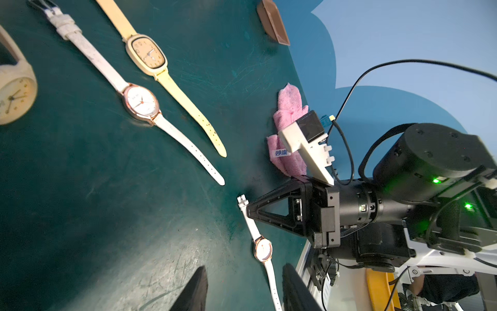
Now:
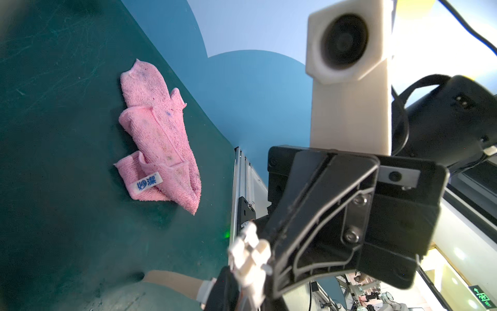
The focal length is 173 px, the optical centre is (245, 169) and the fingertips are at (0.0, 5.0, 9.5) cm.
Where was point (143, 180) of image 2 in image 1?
[280, 150]
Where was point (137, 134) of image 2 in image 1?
[281, 125]
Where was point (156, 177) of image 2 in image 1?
[287, 151]
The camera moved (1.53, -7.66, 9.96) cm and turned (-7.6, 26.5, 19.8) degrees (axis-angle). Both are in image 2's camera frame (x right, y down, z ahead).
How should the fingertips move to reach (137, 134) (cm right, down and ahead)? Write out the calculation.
Match in image 1: (281, 125)
Lens distortion: small
Corrected for the turn = (281, 125) rotated by (7.6, -26.5, -19.8) degrees = (178, 102)
Parallax in x = 178 - 137 = 41 px
Pixels from centre = 178 - 245 = -67 px
Depth = (focal length · move right - pixels from centre · move ahead) / parallax = (173 · 1.53 - (-67) · 9.96) / 41 = (264.69 - (-667.32)) / 41 = 932.01 / 41 = 22.7 cm
Right of the camera ≈ -14.1 cm
Down from the camera ≈ -4.3 cm
From the fingertips = (right, down, depth) - fingertips = (-14.1, -4.3, 22.7) - (0.0, 5.0, 9.5) = (-14.1, -9.3, 13.2) cm
Is that point where the fingertips would close? no
